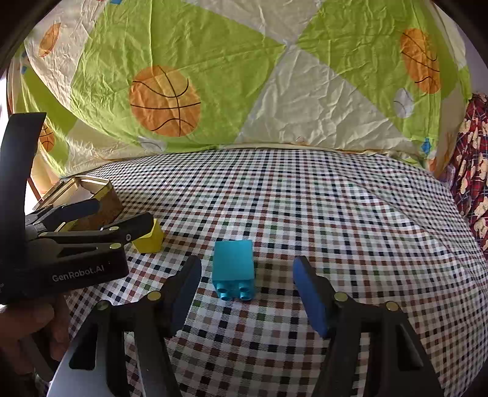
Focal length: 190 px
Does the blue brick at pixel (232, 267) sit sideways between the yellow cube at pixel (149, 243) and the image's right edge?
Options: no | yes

yes

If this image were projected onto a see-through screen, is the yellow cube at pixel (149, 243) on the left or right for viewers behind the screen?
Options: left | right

right

